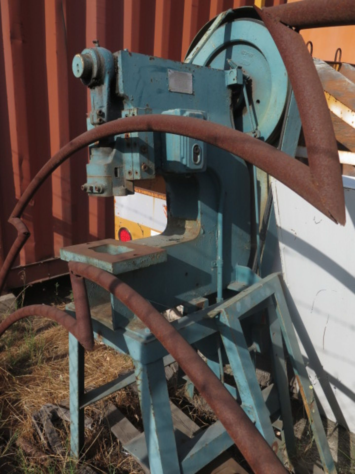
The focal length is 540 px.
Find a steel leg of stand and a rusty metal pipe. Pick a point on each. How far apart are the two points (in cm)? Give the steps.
Steel leg of stand: at (76, 396), depth ≈ 240.4 cm
Rusty metal pipe: at (311, 113), depth ≈ 146.4 cm
Gap across the image ≈ 132.6 cm
Depth gap = 240.4 - 146.4 = 94.0 cm
Straight-line distance = sqrt(gap across the image^2 + depth gap^2) = sqrt(132.6^2 + 94.0^2) = 162.5 cm
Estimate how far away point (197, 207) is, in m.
2.394
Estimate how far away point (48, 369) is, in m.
3.207
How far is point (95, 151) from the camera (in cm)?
220.1
